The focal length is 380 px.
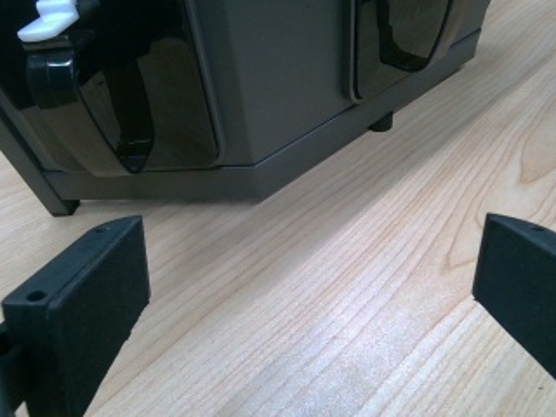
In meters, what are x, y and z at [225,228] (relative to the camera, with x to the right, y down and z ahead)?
(-0.016, 0.006, 0.111)

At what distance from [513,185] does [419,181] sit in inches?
1.03

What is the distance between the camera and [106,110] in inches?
3.16

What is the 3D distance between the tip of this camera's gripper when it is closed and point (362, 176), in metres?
0.028

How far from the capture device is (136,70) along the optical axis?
0.082 meters

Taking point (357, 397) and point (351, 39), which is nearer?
point (357, 397)

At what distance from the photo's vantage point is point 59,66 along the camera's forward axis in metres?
0.067

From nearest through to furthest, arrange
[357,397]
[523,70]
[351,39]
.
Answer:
[357,397]
[351,39]
[523,70]

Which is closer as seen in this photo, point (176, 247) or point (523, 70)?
point (176, 247)

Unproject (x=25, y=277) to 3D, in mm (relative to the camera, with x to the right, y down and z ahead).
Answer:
(-71, 19, 104)

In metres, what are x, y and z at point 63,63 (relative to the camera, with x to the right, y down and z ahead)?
(-0.039, -0.026, 0.067)

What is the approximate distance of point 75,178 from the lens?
11.3 centimetres

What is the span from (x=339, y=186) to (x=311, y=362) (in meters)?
0.058

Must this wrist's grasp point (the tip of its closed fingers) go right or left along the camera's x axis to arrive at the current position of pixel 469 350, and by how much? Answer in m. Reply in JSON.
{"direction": "right", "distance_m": 0.032}

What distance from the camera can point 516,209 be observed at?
0.104 meters

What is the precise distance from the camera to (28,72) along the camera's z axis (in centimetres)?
6.7

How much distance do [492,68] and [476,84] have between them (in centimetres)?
1.8

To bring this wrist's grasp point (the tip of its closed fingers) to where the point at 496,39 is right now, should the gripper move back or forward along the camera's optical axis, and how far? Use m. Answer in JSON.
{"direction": "forward", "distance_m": 0.079}

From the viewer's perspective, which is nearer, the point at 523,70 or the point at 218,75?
the point at 218,75

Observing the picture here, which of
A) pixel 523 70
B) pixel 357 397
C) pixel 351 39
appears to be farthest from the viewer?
pixel 523 70

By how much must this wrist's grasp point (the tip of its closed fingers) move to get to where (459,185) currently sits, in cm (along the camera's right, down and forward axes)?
(4.8, -1.5, 0.1)

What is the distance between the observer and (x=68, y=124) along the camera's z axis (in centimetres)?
7.3

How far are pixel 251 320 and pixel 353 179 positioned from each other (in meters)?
0.058

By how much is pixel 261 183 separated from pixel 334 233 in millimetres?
25

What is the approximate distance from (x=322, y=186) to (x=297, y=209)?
0.50 inches

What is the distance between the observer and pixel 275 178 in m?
0.113

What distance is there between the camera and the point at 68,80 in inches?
2.66
